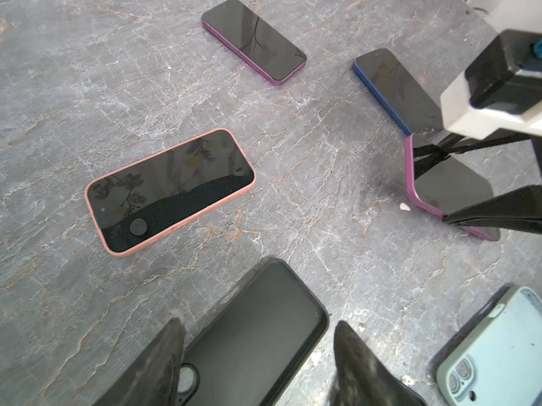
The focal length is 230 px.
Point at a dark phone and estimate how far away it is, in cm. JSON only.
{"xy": [250, 350], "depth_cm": 18.6}
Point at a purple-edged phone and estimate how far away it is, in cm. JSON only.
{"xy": [248, 36], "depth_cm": 31.1}
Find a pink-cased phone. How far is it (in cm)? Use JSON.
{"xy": [241, 190], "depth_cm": 22.8}
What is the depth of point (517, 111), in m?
0.128
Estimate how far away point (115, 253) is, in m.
0.189
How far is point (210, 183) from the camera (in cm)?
22.5
